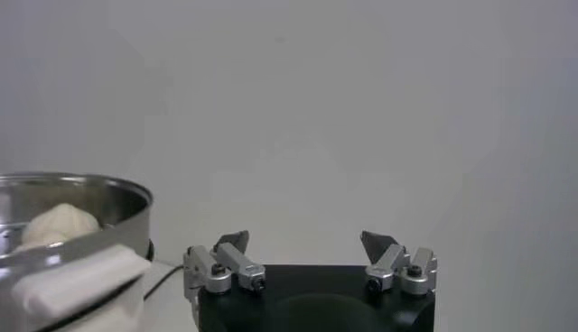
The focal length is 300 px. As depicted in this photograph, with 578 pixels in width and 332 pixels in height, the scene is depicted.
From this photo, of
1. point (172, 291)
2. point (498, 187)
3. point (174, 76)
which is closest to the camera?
point (498, 187)

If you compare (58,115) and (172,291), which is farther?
(58,115)

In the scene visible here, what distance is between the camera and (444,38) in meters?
0.429

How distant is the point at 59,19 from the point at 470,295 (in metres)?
1.013

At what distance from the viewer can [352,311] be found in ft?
0.429

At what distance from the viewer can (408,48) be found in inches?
17.58

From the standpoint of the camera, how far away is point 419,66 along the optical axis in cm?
44.4

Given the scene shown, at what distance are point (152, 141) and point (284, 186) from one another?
12.26 inches

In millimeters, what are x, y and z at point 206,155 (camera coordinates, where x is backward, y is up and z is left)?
(-589, 27, 169)

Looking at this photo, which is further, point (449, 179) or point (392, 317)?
point (449, 179)

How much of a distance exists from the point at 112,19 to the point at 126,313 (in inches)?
24.49

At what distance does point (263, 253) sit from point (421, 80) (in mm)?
403

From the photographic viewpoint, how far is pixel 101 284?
23.2 centimetres

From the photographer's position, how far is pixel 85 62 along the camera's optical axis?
2.220 feet

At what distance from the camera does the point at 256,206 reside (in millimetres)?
563

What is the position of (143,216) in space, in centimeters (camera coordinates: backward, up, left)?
(-31.5, -5.0, 15.8)

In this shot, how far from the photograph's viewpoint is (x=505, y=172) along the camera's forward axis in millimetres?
428

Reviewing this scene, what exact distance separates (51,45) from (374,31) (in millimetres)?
746

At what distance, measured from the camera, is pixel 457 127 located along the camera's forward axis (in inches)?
17.24

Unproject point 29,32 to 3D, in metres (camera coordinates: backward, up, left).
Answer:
(-0.728, 0.334, 0.643)

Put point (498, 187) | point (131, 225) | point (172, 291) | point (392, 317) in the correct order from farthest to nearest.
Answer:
1. point (172, 291)
2. point (498, 187)
3. point (131, 225)
4. point (392, 317)

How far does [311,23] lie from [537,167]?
1.312 feet

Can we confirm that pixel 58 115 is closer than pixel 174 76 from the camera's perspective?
No
